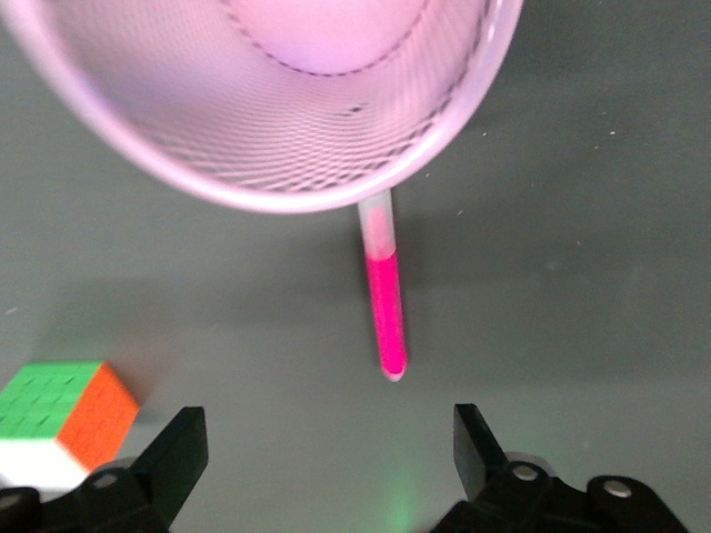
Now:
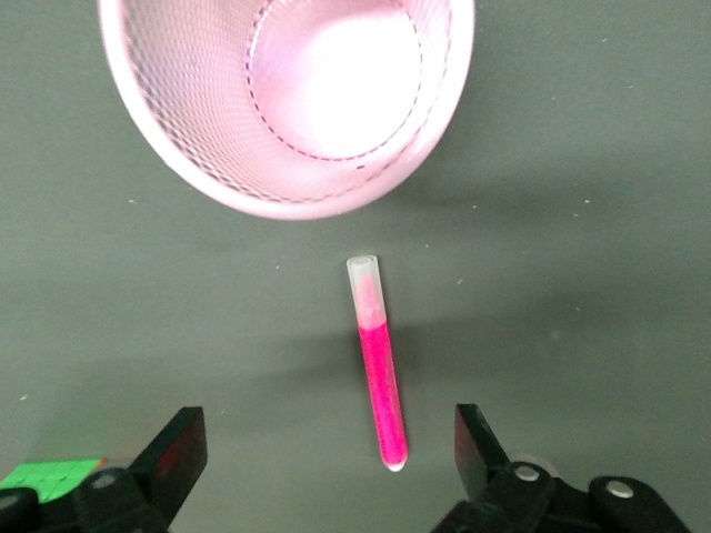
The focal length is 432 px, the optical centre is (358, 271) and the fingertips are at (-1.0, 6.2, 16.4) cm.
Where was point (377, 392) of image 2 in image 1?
[381, 313]
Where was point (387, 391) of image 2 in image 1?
[391, 312]
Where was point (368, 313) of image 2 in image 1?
[378, 245]
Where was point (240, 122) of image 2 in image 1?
[210, 36]
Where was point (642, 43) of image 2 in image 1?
out of view
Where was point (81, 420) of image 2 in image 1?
[77, 329]
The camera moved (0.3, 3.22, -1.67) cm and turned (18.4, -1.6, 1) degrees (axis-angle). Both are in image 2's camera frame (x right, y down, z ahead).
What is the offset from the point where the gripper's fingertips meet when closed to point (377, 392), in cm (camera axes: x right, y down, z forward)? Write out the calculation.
Match in image 1: (381, 313)
Lens distortion: small
With the camera's turn undone = (381, 313) rotated by (-18.4, 1.6, -1) degrees = (398, 463)
Shift in y = 463 - 392 = 71 px
Pixels from centre = 463 - 271 = 192 px
Depth = (focal length * move down - pixels from centre * move ahead) / shift = (432 * 3.22 - 192 * (-1.67)) / 71 = (1391.04 - (-320.64)) / 71 = 1711.68 / 71 = 24.1 cm
Right of the camera = (x - centre x) * depth / focal length = (377 - 358) * 24.1 / 432 = 1.1 cm
Down from the camera = (y - centre y) * depth / focal length = (392 - 271) * 24.1 / 432 = 6.8 cm
From the fingertips = (right, down, depth) - fingertips = (1.1, 6.8, 24.1) - (-1.0, 6.2, 16.4) = (2.1, 0.6, 7.7) cm
Between the fingers? no
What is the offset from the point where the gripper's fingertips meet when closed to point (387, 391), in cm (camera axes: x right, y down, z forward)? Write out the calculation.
Match in image 1: (391, 312)
Lens distortion: small
With the camera's turn undone = (391, 312) rotated by (-18.4, 1.6, -1) degrees = (409, 461)
Shift in y = 461 - 391 = 70 px
Pixels from centre = 461 - 271 = 190 px
Depth = (focal length * move down - pixels from centre * move ahead) / shift = (432 * 3.22 - 190 * (-1.67)) / 70 = (1391.04 - (-317.3)) / 70 = 1708.34 / 70 = 24.4 cm
Right of the camera = (x - centre x) * depth / focal length = (387 - 358) * 24.4 / 432 = 1.6 cm
Down from the camera = (y - centre y) * depth / focal length = (391 - 271) * 24.4 / 432 = 6.8 cm
From the fingertips = (right, down, depth) - fingertips = (1.6, 6.8, 24.4) - (-1.0, 6.2, 16.4) = (2.6, 0.6, 8.0) cm
Between the fingers? no
